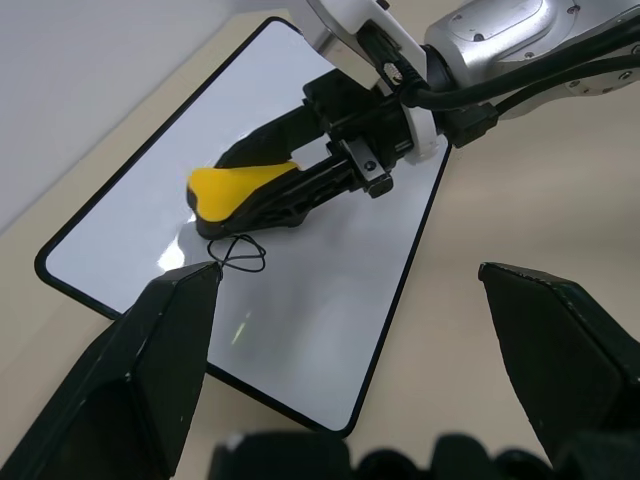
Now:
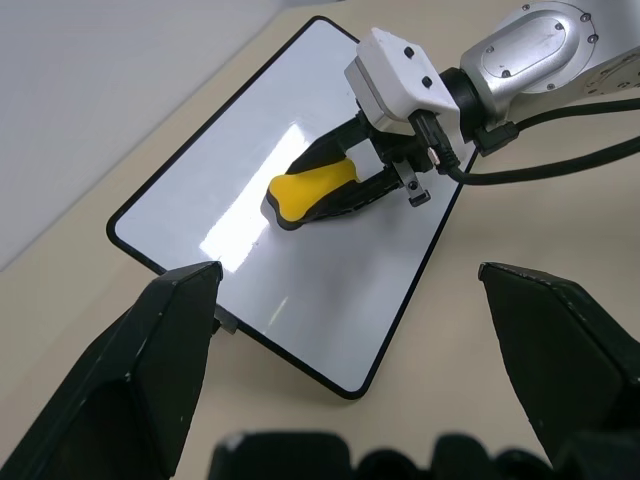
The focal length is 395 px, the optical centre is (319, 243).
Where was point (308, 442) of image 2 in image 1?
on the gripper
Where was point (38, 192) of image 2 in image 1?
out of view
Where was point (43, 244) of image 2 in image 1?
out of view
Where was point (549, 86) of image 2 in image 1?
moved
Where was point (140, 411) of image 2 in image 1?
on the gripper
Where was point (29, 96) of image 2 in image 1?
out of view
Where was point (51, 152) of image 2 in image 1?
out of view
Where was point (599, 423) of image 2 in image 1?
on the gripper
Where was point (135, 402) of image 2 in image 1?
on the gripper
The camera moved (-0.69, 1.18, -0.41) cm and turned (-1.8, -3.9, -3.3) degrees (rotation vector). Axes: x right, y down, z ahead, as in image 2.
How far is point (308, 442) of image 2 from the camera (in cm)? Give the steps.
In image 1: it moves with the camera, so can't triangulate
Depth by eye ≈ 5.2 cm
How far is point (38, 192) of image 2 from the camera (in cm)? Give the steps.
In image 1: out of view, so can't triangulate
Depth by eye ≈ 36.0 cm
